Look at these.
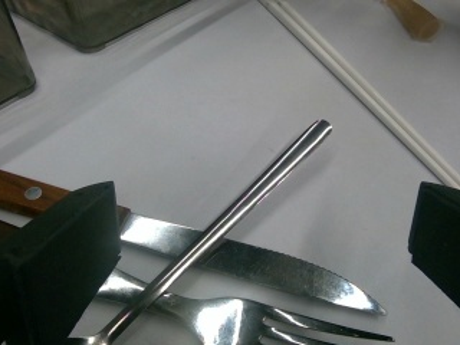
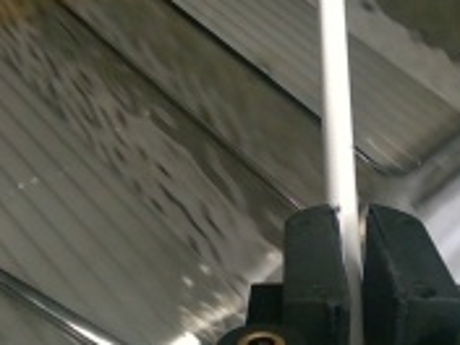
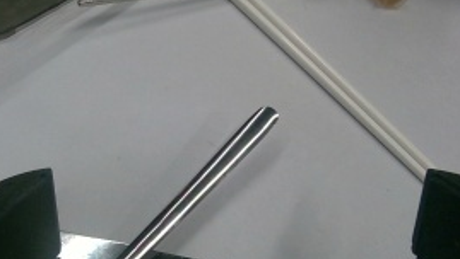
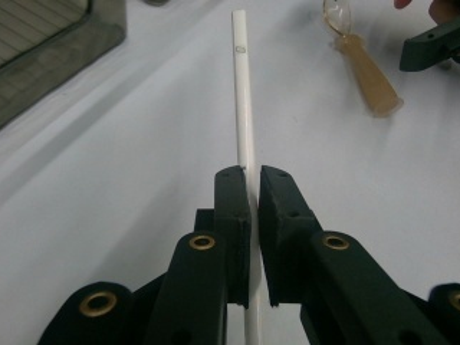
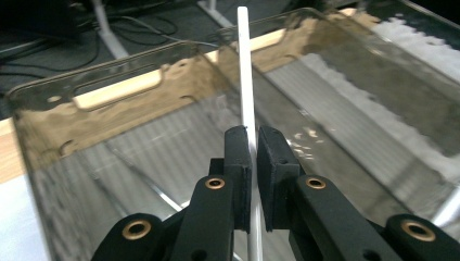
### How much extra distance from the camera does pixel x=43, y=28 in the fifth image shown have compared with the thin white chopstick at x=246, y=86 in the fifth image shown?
104.8 cm

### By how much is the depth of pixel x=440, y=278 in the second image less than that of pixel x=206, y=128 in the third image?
10.0 cm

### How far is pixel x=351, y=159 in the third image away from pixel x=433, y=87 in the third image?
9.4 cm

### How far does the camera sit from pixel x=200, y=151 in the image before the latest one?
17.7 cm

